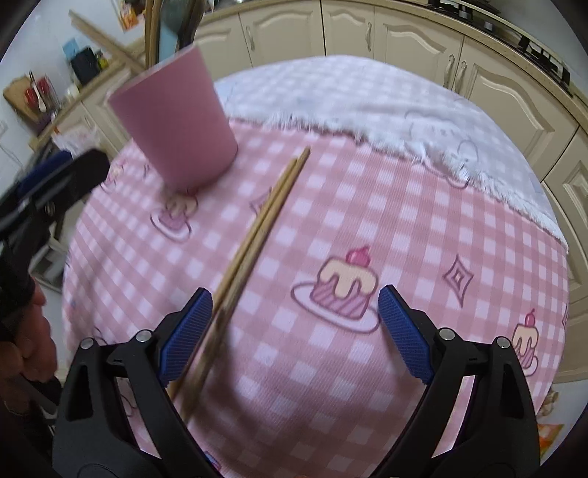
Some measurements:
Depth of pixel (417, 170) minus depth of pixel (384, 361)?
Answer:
6cm
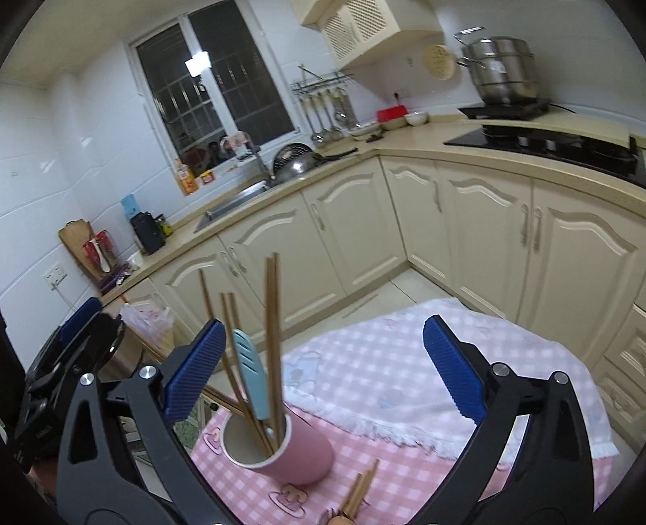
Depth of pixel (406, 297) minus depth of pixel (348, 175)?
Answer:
18cm
